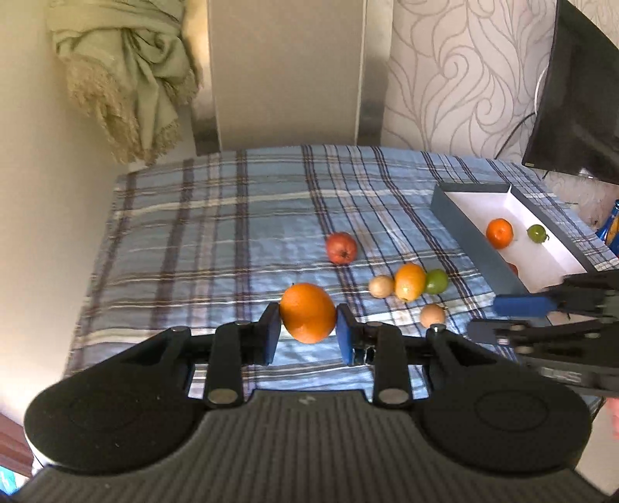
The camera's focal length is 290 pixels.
Let me know the depth of the fringed pale-green cloth seen at (x=128, y=81).

30.2 cm

Figure out whether the large orange seen at (x=308, y=313) or the grey box seen at (x=464, y=220) is nearer the camera.

the large orange

Nearer to camera: the surface at (x=480, y=376), or the surface at (x=66, y=157)?

the surface at (x=480, y=376)

From where the camera is, is the surface at (x=236, y=252) the more distant one compared to the surface at (x=407, y=312)?

yes

Any idea how far the fringed pale-green cloth seen at (x=128, y=81) is from the large orange seen at (x=308, y=313)?

40.1 cm

From this vantage point, how far off is the surface at (x=487, y=249)?

28.1 cm

